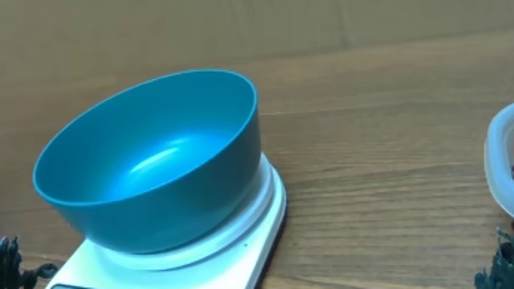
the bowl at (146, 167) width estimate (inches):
5.3
